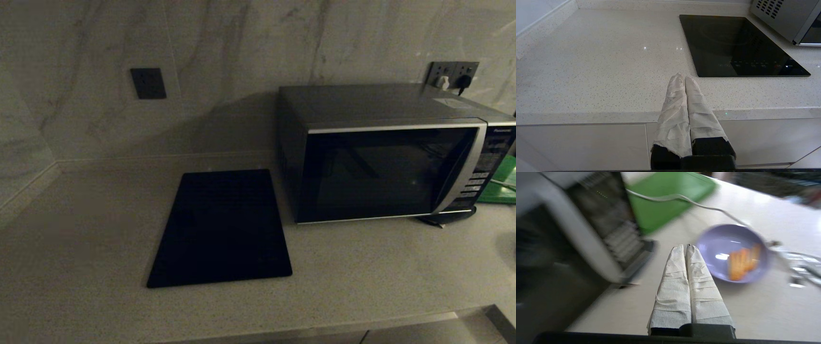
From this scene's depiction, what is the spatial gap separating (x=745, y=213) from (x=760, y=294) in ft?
0.974

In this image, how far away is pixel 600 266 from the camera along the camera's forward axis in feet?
0.896

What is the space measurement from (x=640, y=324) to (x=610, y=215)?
257 millimetres

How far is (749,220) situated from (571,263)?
1.748ft

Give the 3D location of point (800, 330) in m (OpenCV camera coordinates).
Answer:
(0.279, 0.152, 0.323)

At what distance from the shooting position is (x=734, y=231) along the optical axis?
0.484 m

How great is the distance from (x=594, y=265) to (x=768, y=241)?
1.584 feet

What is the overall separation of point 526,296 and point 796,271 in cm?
57.7

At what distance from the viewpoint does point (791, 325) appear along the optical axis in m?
0.330

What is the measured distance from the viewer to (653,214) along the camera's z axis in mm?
564

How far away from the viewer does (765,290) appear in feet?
1.262

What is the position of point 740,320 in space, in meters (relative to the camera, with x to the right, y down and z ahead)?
(0.163, 0.141, 0.349)

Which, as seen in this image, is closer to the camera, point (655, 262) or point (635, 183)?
point (655, 262)

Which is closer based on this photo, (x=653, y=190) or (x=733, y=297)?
(x=733, y=297)

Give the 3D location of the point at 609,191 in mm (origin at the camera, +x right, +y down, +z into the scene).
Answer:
(-91, -103, 233)

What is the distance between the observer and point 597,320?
380mm

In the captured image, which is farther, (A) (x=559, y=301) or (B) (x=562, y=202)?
(A) (x=559, y=301)

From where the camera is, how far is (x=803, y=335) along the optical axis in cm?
31.6

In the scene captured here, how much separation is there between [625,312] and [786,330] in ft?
1.202

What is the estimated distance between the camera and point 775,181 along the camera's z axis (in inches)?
35.25

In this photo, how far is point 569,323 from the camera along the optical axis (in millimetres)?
320

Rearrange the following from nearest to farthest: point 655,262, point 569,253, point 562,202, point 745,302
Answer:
point 562,202 → point 569,253 → point 745,302 → point 655,262

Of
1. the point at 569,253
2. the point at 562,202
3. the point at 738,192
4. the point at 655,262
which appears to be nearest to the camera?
the point at 562,202
